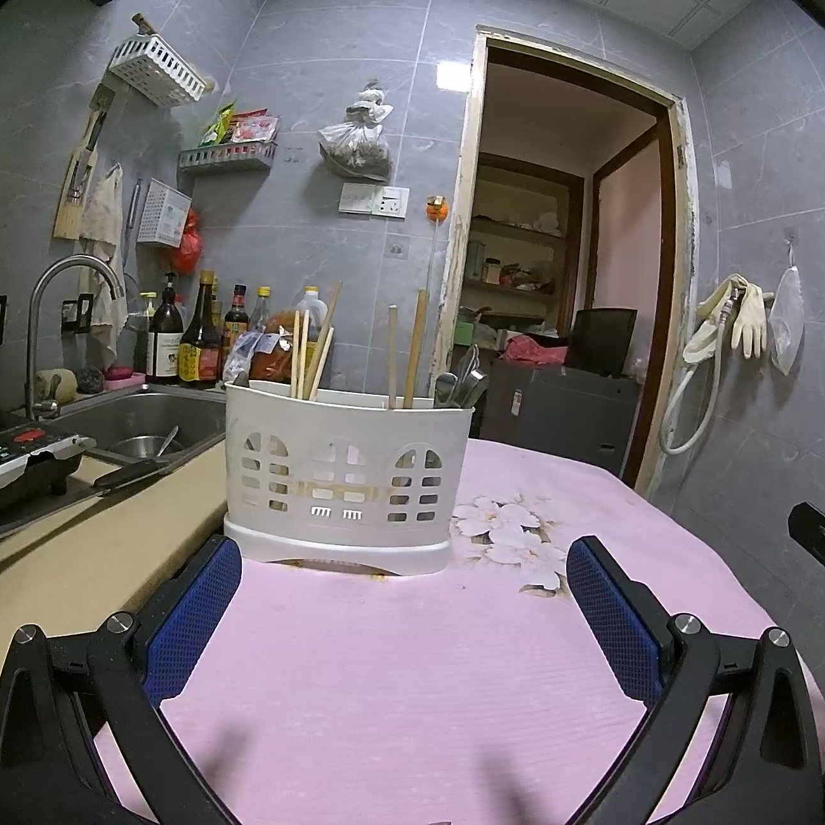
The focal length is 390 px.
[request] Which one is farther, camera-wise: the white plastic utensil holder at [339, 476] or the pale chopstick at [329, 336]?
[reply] The pale chopstick is the more distant one.
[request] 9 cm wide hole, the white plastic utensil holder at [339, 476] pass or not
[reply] no
